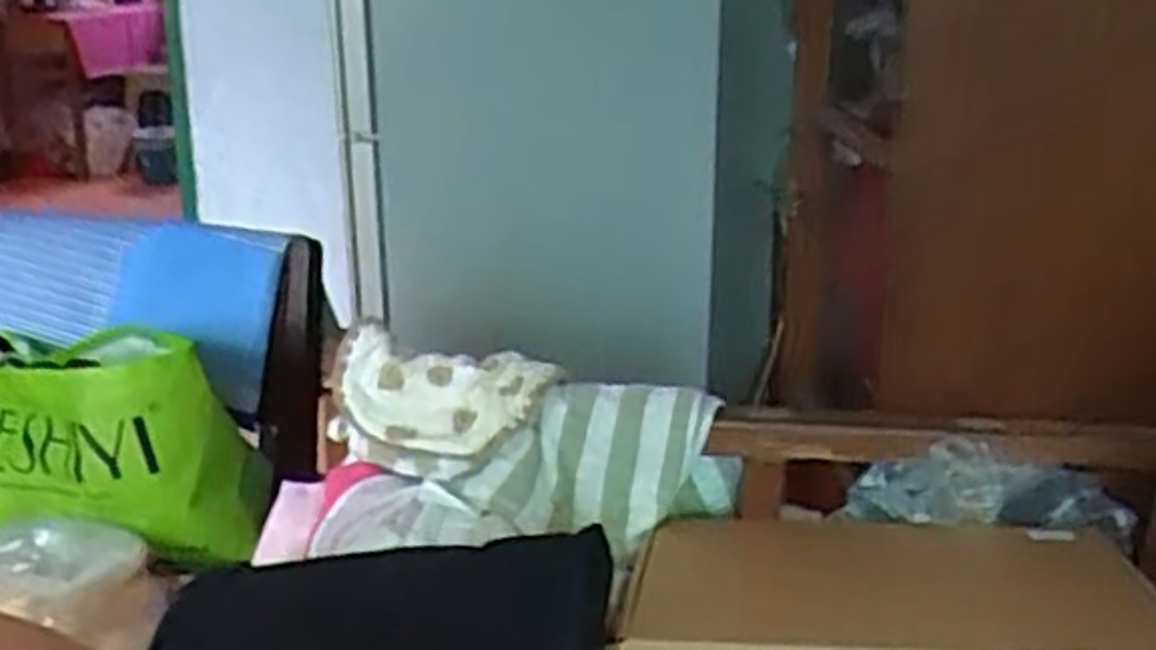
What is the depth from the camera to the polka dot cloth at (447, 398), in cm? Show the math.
Edge pixels: (348, 332), (561, 377)
Real size parallel to the image plane ~ 17.6 cm
Apparent size = sqrt((561 - 348)**2 + (377 - 332)**2) = 218 px
Focal length ~ 1140 px
Distance from the camera = focal length * real size / apparent size = 1140 * 17.6 / 218 = 92.0 cm
